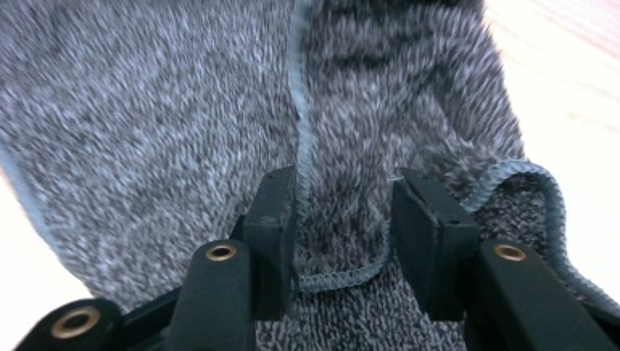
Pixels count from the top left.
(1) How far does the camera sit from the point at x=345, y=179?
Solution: Approx. 10.6 centimeters
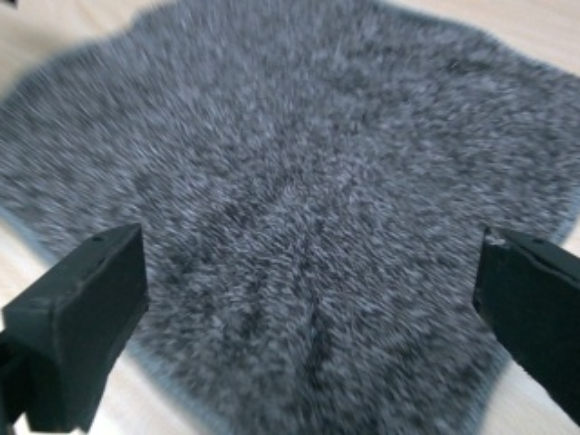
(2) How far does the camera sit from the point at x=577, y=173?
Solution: Approx. 19.0 centimeters
